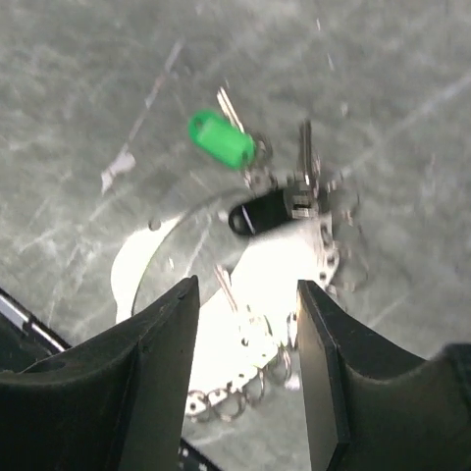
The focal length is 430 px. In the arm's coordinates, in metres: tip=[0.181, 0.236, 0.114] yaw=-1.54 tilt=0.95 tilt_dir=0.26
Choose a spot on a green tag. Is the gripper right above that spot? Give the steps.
Green tag: pixel (218, 137)
Spot straight below the gripper: (308, 273)
Gap right in the image ≈ -0.054 m
Gap up in the image ≈ 0.081 m
Image right, in the arm's axes = (cos(yaw), sin(yaw)) = (cos(-1.54), sin(-1.54)) = (0.031, -1.000)
Image up, in the arm's axes = (-sin(yaw), cos(yaw)) = (1.000, 0.031)
Move = gap right * image right + gap up * image up = -0.054 * (0.031, -1.000) + 0.081 * (1.000, 0.031) = (0.079, 0.057) m
Target = tip + move = (0.181, 0.236) + (0.079, 0.057) = (0.260, 0.293) m
Distance to move = sqrt(0.079^2 + 0.057^2) = 0.097 m
Lined up (within 0.02 m)? 0.097 >= 0.02, so no
